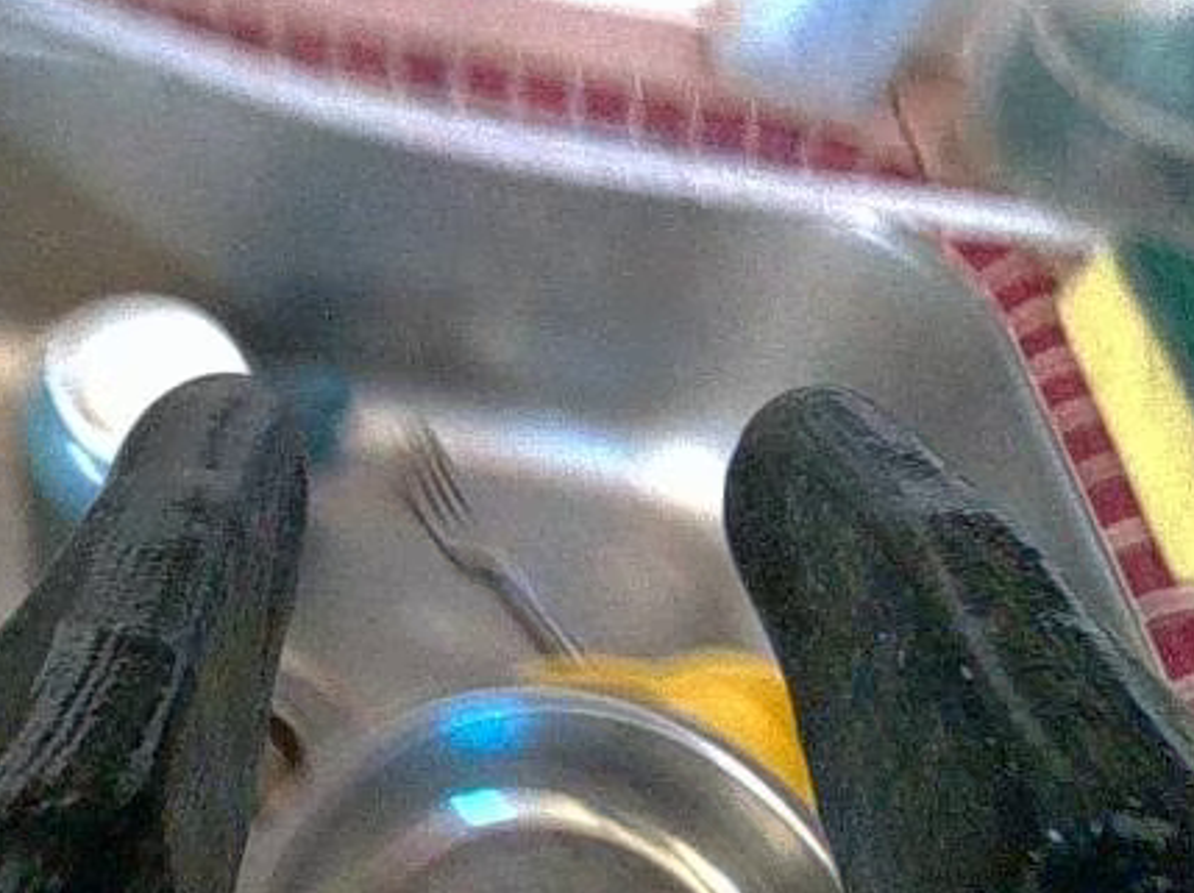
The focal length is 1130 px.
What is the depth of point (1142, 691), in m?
0.063
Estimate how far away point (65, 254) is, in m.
0.379
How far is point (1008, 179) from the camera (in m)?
0.327
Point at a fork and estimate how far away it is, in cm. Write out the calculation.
Position in the image: (432, 491)
Endpoints: (407, 450), (545, 652)
Apparent span = √((545 − 407)² + (652 − 450)²) = 245 px
Real span ≈ 8.7 cm
Depth = focal length × real span / apparent span = 1130 × 8.7 / 245 = 40.1 cm
